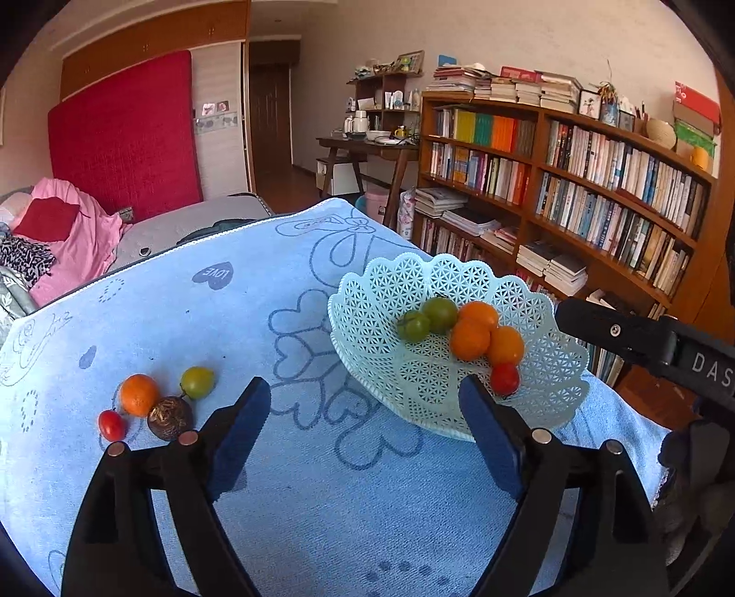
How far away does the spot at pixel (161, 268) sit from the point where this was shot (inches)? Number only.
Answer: 15
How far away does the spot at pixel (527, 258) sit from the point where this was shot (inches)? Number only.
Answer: 46
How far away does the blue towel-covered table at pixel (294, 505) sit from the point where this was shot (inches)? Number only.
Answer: 6
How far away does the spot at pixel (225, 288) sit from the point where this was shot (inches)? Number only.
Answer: 13
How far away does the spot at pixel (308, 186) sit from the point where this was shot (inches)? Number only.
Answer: 139
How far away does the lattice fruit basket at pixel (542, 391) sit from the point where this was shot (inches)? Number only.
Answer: 7
